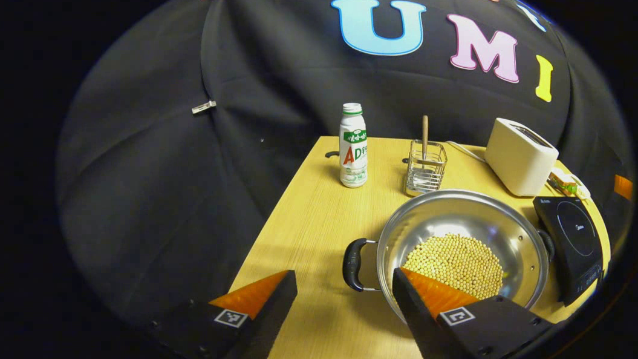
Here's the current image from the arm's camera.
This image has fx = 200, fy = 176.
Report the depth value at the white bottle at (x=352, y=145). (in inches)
It's 14.6 inches away.
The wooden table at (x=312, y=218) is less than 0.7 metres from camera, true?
Yes
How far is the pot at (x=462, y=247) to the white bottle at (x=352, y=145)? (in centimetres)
~29.7 centimetres
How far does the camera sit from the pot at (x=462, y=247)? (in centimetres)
Somewhere near 23.1 centimetres.
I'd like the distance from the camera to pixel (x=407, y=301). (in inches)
3.6 inches, roughly.
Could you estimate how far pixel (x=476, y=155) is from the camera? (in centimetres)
Somewhere near 47.4 centimetres.
